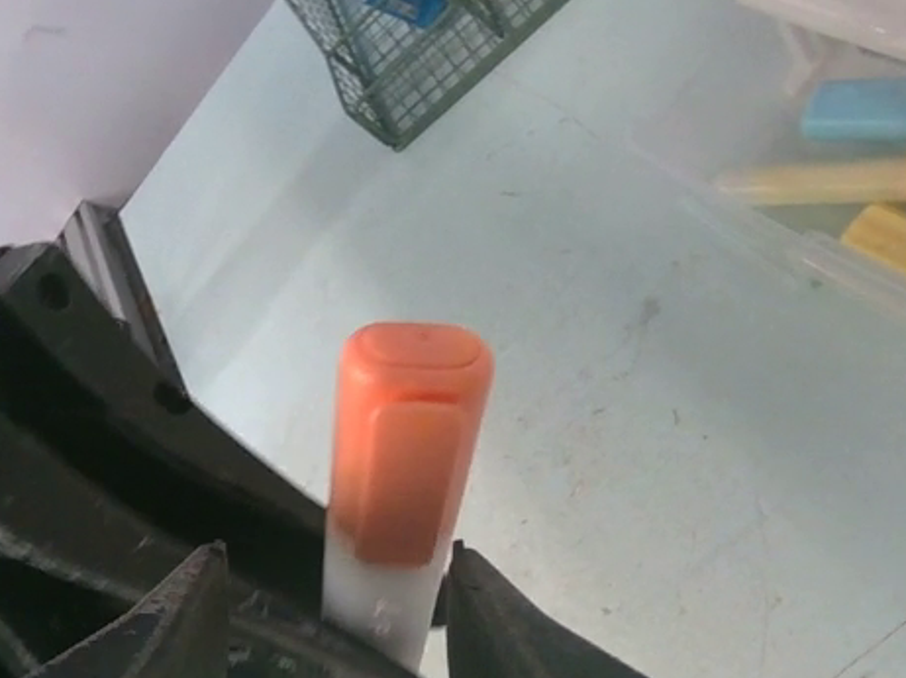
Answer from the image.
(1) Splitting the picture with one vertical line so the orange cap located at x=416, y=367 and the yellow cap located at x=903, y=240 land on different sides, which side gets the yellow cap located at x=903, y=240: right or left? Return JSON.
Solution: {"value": "right"}
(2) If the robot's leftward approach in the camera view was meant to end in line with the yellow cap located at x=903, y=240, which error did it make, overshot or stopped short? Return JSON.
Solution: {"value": "overshot"}
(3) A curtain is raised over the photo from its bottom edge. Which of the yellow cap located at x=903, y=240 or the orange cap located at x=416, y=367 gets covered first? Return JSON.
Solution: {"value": "the orange cap"}
